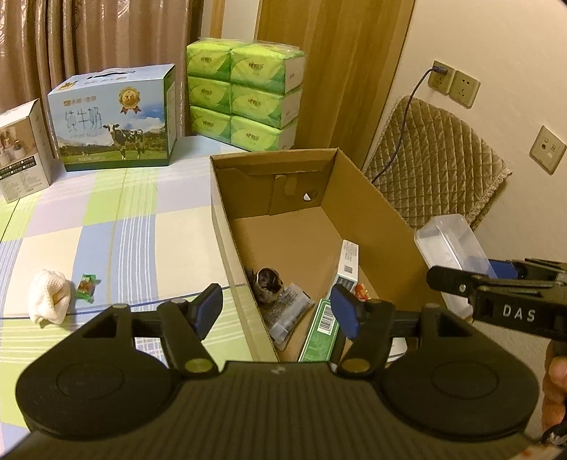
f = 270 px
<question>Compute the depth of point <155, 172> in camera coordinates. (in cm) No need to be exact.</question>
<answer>53</answer>
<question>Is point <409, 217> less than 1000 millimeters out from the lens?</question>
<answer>yes</answer>
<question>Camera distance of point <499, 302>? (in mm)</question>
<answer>109</answer>
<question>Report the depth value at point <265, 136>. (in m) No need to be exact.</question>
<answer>0.58</answer>
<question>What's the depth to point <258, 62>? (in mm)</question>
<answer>459</answer>
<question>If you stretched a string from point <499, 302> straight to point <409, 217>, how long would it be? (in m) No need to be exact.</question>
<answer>0.72</answer>
